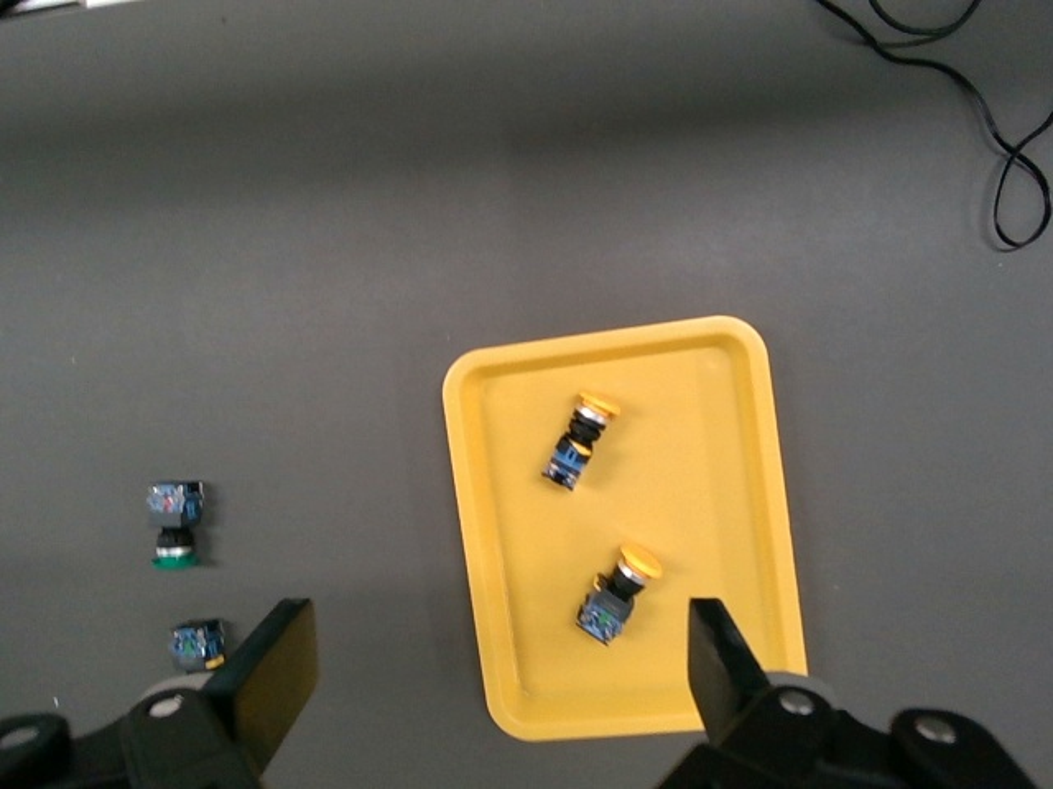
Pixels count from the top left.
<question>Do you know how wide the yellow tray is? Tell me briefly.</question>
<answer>The span of the yellow tray from edge to edge is 26.4 cm.</answer>
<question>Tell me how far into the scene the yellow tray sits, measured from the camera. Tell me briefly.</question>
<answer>The yellow tray sits 54.1 cm from the camera.</answer>
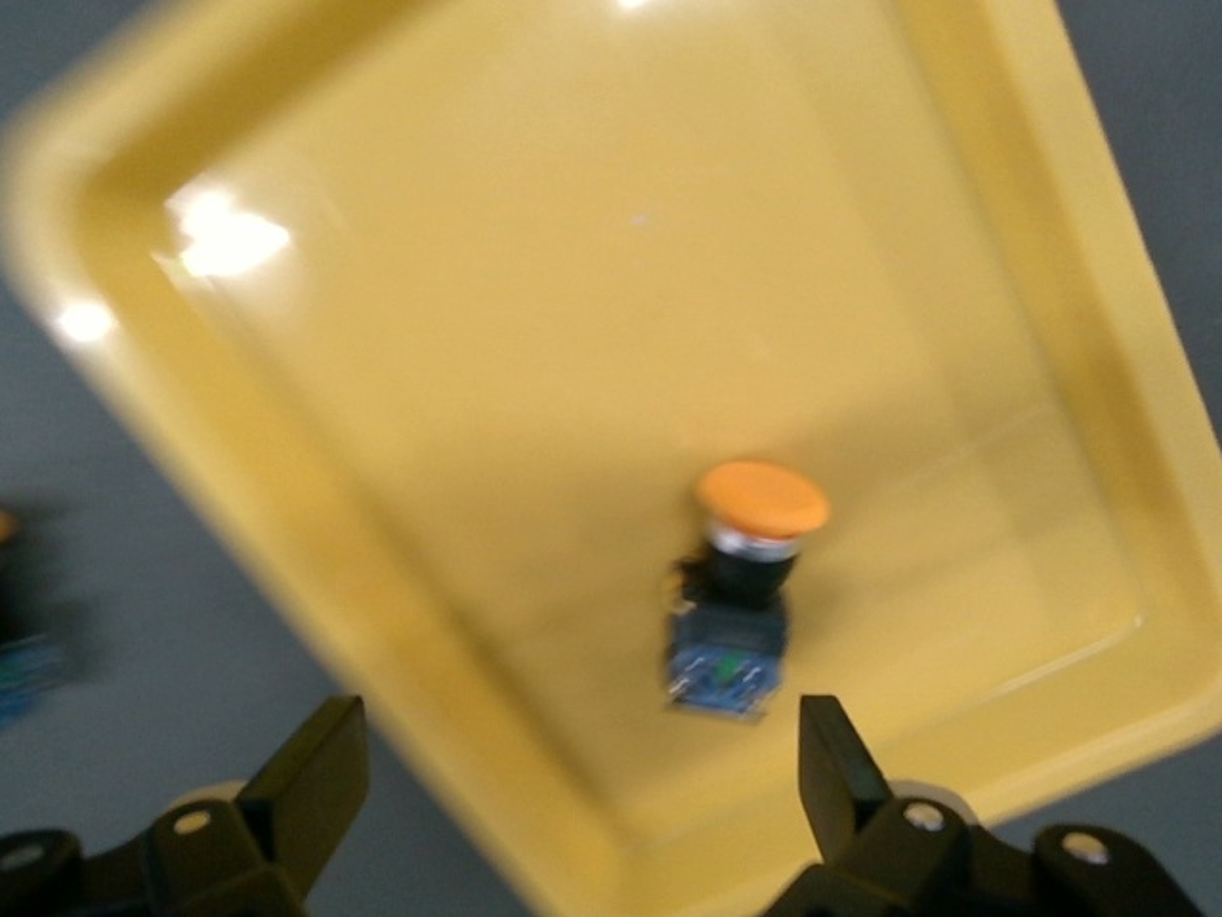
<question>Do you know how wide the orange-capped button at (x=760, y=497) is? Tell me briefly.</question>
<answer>The span of the orange-capped button at (x=760, y=497) from edge to edge is 4.0 cm.</answer>
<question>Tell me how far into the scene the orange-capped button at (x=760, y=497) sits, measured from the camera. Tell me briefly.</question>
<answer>The orange-capped button at (x=760, y=497) sits 22.6 cm from the camera.</answer>
